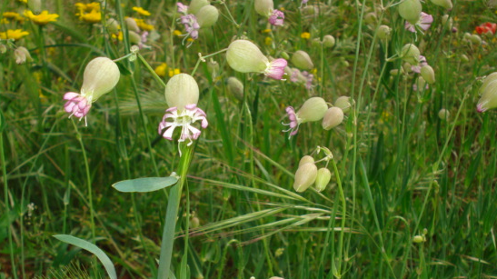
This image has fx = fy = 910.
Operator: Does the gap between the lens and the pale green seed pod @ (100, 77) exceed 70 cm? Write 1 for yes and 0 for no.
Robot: 0
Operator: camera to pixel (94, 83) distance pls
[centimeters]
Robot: 33.9 cm
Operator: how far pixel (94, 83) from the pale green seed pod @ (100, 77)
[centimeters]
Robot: 0.3 cm
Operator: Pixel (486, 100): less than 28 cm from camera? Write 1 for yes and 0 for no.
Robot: 0
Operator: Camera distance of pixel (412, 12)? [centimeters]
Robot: 39.4 cm
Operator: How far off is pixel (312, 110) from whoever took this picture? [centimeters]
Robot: 38.5 cm
